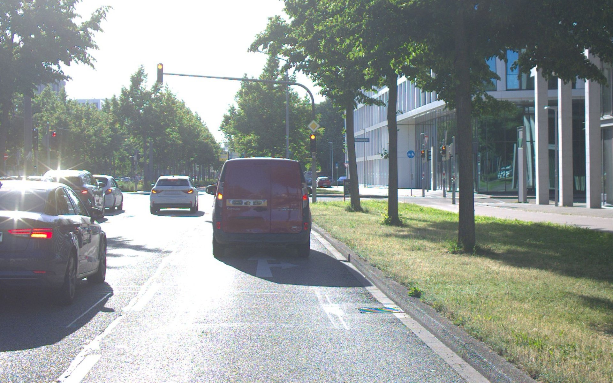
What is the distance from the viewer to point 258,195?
18.8 metres

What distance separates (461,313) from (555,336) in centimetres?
163

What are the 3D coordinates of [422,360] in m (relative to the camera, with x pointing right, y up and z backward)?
(0.94, -1.36, -8.67)

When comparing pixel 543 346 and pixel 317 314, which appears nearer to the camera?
pixel 543 346

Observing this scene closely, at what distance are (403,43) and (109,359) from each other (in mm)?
11940

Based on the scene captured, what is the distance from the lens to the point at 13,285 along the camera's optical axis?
11.0m

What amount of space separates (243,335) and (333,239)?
44.9 ft

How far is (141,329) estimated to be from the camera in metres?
10.1

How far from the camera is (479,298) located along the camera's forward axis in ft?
37.8

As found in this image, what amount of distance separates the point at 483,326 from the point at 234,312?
3.03 meters

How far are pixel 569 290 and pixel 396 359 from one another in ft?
15.0

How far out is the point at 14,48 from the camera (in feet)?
120

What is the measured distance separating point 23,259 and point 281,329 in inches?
110

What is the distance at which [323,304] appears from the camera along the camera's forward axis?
1238cm

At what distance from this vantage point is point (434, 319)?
10811 mm

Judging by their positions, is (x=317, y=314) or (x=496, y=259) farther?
(x=496, y=259)

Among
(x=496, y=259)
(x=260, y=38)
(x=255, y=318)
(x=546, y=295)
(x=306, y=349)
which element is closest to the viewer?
(x=306, y=349)

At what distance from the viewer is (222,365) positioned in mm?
8398

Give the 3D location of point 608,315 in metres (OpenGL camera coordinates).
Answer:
(2.98, -1.25, -10.74)

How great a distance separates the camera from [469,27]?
62.7 feet

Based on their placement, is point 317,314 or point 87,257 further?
point 87,257

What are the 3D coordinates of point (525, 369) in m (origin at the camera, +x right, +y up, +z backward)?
(1.56, -1.27, -7.69)

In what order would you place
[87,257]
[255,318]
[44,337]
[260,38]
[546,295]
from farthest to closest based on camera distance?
[260,38], [87,257], [546,295], [255,318], [44,337]
